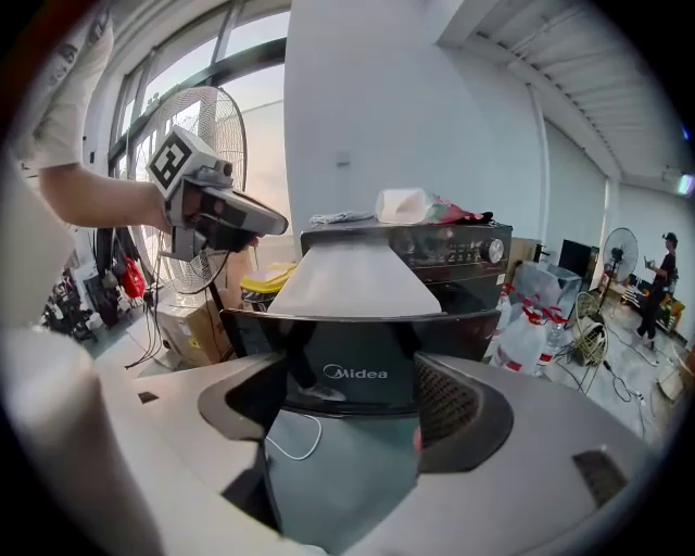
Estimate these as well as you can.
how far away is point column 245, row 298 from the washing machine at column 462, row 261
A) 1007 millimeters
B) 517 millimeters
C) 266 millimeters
A
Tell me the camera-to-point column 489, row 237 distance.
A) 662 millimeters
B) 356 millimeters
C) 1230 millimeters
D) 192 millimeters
B
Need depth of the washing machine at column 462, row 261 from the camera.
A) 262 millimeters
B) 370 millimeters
B
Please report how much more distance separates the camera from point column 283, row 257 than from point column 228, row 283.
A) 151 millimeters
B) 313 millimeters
B
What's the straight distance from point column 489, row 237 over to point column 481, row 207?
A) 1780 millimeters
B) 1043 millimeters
B
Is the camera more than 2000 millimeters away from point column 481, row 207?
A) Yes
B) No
B
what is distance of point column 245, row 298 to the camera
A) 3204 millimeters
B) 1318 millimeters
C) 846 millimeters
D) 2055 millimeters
C
